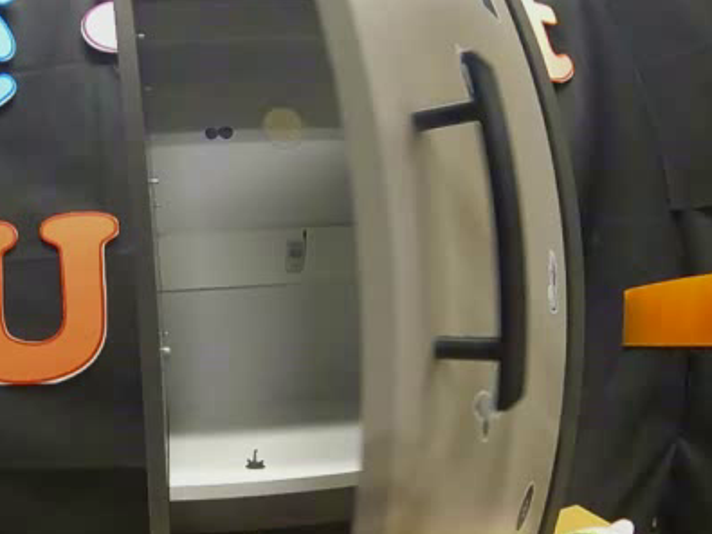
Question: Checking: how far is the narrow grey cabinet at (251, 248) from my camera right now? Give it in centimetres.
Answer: Depth: 68.1 centimeters.

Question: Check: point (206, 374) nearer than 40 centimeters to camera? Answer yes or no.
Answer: No

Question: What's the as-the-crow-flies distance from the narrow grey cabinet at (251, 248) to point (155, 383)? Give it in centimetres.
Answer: Looks like 33.5 centimeters.

